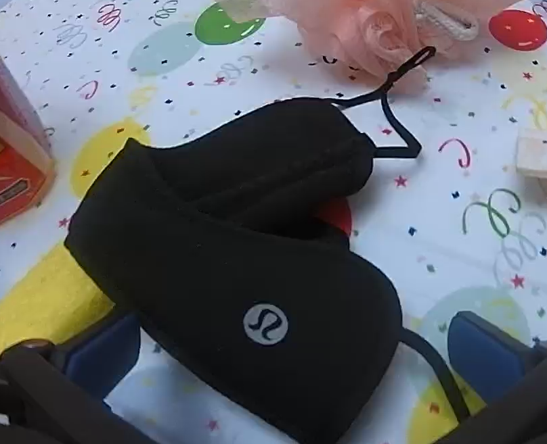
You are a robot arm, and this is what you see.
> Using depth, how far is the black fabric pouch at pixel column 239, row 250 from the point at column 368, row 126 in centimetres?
Approximately 9.8cm.
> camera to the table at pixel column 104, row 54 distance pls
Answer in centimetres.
Approximately 28.6cm.
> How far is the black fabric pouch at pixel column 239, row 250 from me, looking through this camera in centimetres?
Approximately 15.9cm.
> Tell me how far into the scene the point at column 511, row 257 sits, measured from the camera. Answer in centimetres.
Approximately 17.8cm.
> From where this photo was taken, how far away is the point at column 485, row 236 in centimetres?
Approximately 18.5cm.
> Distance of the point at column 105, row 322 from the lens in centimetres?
Approximately 12.9cm.
